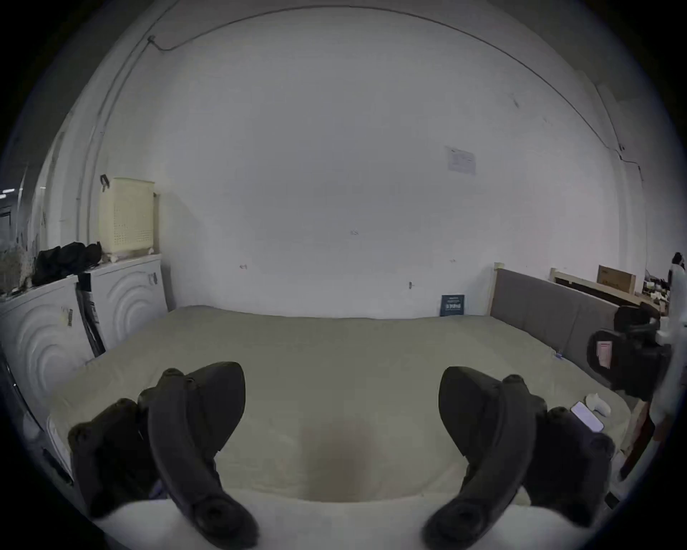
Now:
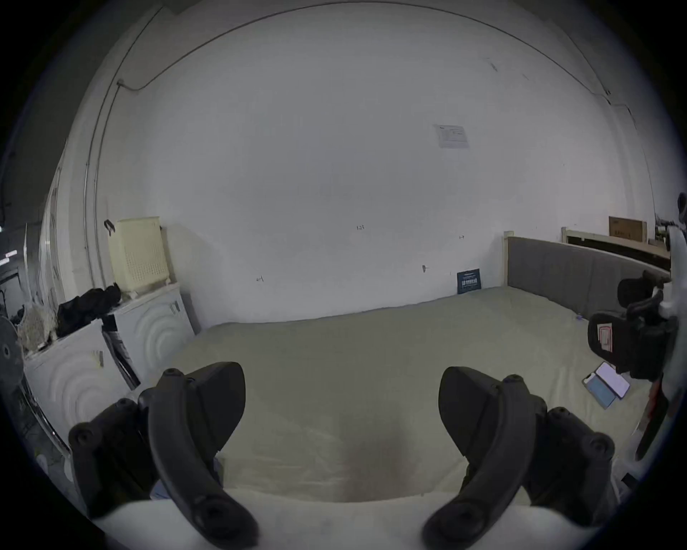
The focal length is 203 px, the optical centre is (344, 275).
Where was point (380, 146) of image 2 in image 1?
[390, 157]
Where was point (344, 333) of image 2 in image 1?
[320, 337]
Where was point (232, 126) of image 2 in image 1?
[248, 107]
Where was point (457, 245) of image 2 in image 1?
[447, 267]
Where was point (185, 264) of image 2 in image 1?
[171, 237]
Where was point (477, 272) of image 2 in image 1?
[461, 298]
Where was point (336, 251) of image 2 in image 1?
[326, 253]
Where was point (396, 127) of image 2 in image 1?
[410, 141]
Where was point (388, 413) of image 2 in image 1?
[356, 425]
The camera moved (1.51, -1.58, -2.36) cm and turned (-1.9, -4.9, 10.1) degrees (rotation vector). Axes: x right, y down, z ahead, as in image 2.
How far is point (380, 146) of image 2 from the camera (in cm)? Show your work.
Match in image 1: (390, 157)
Lens distortion: too large to triangulate
Estimated depth ≈ 98.0 cm
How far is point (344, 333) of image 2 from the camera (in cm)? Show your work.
Match in image 1: (320, 337)
Lens distortion: small
With the camera's turn undone = (320, 337) rotated by (1.9, 4.9, -10.1) degrees = (348, 331)
Disparity in x = 348 - 344 = 4 px, too small to triangulate
Estimated depth ≈ 90.0 cm
